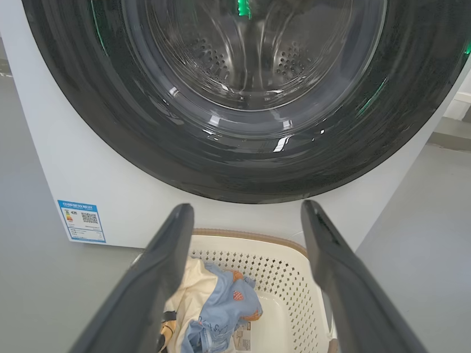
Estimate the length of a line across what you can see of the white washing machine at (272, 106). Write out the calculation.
Physical size ~ 53.0 cm
Endpoints: (23, 106), (443, 106)
Size in pixels = 443 - 23 = 420 px
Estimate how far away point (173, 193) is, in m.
0.460
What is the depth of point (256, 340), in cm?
46.4
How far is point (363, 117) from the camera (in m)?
0.350
